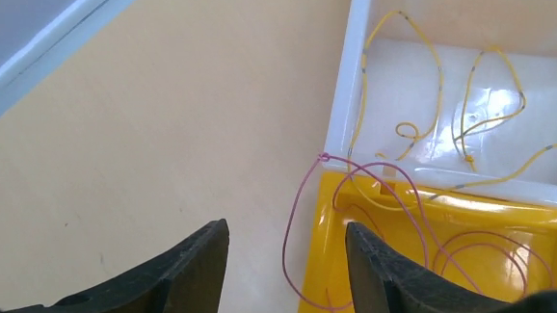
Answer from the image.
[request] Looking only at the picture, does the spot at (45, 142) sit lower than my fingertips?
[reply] no
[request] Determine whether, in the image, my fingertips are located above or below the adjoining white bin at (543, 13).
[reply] below
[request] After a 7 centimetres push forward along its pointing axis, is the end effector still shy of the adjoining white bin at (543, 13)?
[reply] yes
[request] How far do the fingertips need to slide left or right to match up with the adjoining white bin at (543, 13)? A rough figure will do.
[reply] right 15 centimetres
